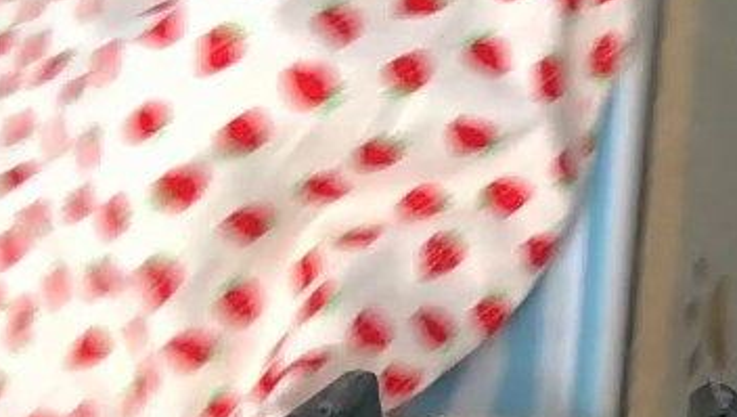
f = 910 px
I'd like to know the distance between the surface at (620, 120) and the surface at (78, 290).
24.5 centimeters.
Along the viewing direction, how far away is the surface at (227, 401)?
37.9 centimeters.
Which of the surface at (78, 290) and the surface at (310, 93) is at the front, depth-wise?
The surface at (310, 93).
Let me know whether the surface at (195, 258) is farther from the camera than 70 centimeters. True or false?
False.
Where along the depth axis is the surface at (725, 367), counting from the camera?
33.4 centimeters.
